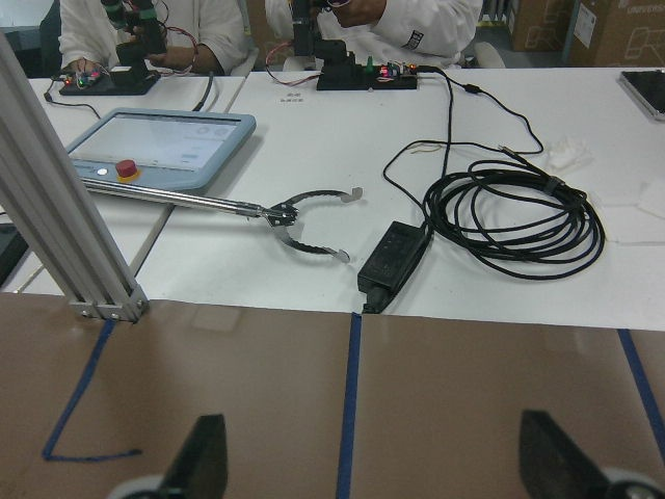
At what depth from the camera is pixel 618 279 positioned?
0.565 meters

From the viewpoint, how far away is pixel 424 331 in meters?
0.442

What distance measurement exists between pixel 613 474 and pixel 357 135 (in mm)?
623

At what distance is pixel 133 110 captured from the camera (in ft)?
2.904

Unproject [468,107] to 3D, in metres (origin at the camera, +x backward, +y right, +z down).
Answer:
(-0.869, 0.240, -0.255)

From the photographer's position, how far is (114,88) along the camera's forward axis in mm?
1002

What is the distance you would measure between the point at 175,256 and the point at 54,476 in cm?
32.3

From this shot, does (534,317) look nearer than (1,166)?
No

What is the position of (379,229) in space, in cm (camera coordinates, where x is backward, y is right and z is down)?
(-65.7, 6.1, -2.8)

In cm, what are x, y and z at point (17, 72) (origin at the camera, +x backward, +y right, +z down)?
(-31.5, -20.9, -11.6)

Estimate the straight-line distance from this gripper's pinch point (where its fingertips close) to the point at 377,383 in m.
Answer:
0.256

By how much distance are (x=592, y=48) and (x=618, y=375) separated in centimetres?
233.3

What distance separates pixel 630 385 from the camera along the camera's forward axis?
390mm

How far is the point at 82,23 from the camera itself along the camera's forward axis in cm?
136.4

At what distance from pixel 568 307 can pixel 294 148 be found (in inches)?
19.29

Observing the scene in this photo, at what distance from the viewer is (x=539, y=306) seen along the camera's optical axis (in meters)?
0.547

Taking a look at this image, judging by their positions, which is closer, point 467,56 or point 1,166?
point 1,166

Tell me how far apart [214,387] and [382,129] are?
566mm

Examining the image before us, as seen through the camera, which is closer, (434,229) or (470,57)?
(434,229)

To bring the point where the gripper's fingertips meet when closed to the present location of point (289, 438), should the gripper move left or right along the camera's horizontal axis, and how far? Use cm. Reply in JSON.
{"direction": "left", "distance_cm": 4.7}

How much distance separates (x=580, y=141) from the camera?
75.7 cm

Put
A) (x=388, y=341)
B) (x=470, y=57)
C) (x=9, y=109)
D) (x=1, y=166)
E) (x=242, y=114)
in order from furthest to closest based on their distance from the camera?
(x=470, y=57), (x=242, y=114), (x=388, y=341), (x=1, y=166), (x=9, y=109)

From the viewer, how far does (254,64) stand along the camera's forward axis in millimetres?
1339

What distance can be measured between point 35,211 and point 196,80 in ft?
2.396

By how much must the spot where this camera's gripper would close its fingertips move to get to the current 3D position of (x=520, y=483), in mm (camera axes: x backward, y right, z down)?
(-184, 121, 110)

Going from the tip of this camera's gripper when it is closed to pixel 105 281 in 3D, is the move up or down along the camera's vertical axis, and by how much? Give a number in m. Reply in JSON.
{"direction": "up", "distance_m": 0.029}

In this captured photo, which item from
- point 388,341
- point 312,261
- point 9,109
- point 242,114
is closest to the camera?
point 9,109
